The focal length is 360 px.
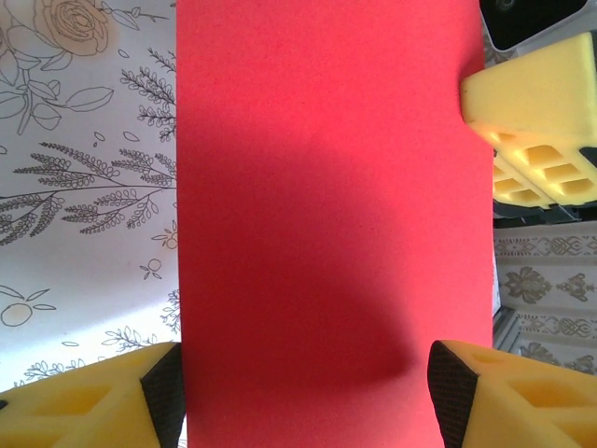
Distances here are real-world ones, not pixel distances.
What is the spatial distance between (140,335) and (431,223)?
130mm

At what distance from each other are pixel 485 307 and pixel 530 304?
0.655 metres

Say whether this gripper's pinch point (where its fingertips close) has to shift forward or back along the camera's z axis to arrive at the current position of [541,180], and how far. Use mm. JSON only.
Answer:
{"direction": "forward", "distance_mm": 30}

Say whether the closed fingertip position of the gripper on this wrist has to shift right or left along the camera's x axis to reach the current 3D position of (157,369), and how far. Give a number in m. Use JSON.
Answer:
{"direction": "left", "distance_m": 0.032}

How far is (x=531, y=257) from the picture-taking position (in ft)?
2.082

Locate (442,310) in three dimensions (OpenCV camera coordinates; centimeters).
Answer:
(4.1, 2.5, 10.5)

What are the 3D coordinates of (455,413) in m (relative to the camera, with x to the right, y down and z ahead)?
(0.033, 0.041, 0.078)

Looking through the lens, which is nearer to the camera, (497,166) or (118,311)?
(497,166)

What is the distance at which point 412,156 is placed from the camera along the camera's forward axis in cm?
10.1

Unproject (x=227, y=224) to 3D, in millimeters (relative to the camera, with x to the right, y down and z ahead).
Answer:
(-17, 0, 84)

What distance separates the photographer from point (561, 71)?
4.04 inches

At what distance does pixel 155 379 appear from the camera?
0.075m

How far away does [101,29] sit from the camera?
15.3cm

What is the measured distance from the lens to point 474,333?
110 mm

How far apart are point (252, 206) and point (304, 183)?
0.56 inches

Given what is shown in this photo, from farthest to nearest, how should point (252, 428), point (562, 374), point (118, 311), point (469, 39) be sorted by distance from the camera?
point (118, 311) → point (469, 39) → point (252, 428) → point (562, 374)

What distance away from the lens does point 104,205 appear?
150 millimetres

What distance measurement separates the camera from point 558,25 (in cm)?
15.9

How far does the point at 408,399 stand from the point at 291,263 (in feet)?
0.170

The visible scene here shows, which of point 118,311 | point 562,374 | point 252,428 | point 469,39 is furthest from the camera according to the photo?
point 118,311

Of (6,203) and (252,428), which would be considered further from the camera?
(6,203)

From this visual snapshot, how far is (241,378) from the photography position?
0.287 feet

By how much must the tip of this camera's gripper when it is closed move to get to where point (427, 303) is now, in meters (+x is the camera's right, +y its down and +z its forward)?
(0.034, -0.012, 0.010)

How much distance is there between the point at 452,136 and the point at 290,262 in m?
0.062

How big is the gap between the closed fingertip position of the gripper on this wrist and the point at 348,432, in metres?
0.023

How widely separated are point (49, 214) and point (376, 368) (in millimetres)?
128

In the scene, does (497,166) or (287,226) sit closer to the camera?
(287,226)
